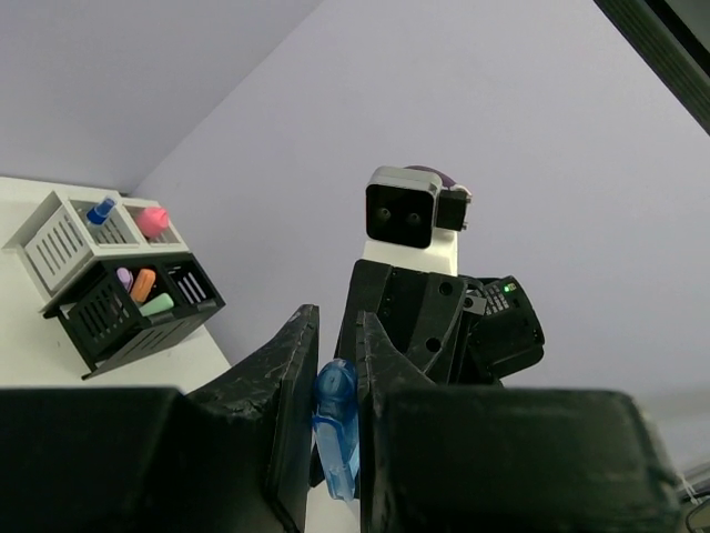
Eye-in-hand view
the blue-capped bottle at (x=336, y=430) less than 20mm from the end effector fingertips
no

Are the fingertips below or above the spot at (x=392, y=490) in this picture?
above

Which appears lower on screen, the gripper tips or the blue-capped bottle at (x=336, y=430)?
the blue-capped bottle at (x=336, y=430)

